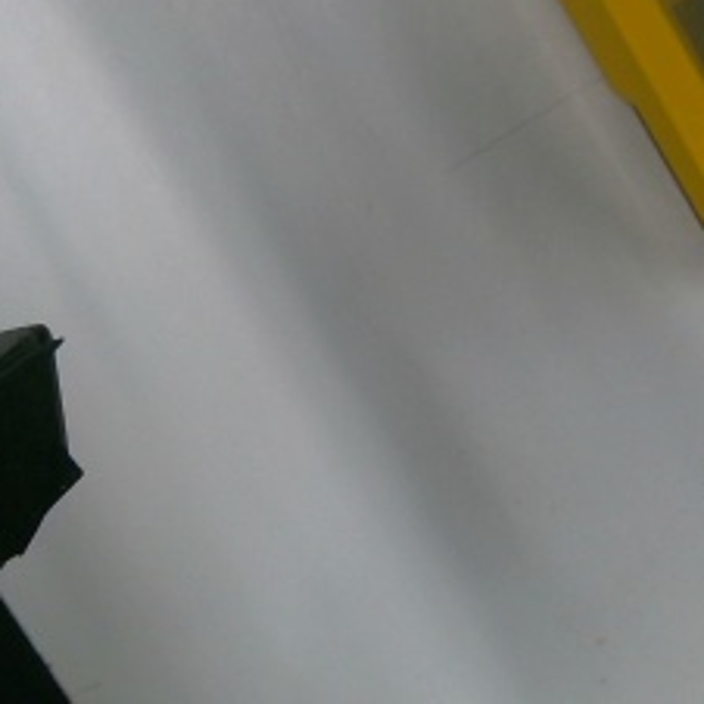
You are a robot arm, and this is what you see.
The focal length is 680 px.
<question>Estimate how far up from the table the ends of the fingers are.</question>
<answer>About 12.6 cm.</answer>
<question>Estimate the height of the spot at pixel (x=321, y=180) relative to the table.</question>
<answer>About 0.0 cm.</answer>
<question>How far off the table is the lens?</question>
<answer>About 23.7 cm.</answer>
